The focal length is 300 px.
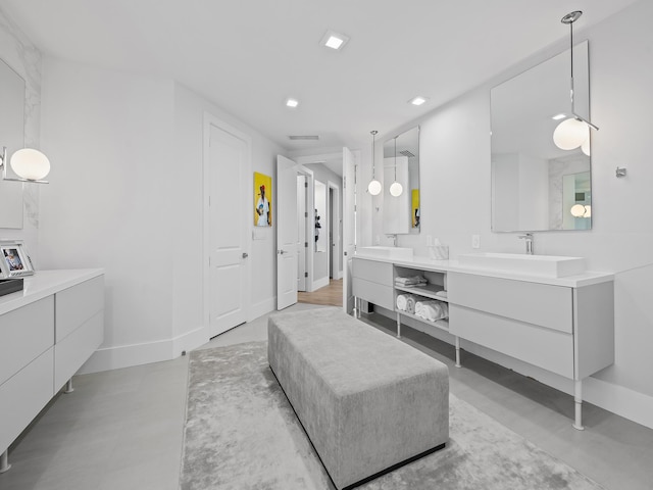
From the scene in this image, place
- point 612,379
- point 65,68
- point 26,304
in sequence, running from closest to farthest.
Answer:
point 26,304, point 612,379, point 65,68

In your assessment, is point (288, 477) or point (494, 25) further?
point (494, 25)

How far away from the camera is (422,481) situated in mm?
1351

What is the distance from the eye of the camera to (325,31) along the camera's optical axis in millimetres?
2111

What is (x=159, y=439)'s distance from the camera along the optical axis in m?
1.70

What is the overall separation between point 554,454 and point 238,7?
3.14 meters

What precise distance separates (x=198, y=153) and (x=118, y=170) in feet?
2.47

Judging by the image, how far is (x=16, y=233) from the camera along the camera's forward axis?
7.11ft

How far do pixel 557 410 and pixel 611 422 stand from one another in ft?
0.88

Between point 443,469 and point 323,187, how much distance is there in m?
6.06

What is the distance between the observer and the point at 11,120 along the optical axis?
2.08 metres

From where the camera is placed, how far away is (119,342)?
2.67 m

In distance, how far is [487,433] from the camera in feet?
5.55

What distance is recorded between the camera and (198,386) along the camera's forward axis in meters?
2.27

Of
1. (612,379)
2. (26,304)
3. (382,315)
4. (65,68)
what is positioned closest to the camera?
(26,304)

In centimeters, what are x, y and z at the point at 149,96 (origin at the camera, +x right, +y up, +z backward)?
(-163, 136, -275)

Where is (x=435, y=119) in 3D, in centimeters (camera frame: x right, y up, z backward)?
(121, 140, -334)

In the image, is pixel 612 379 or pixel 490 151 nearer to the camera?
pixel 612 379

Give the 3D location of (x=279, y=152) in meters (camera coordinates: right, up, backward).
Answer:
(-0.75, 1.47, -4.75)

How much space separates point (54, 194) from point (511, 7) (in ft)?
11.9

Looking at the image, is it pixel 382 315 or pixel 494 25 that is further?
pixel 382 315

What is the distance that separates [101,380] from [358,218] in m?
3.52

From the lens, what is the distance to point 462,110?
2994mm
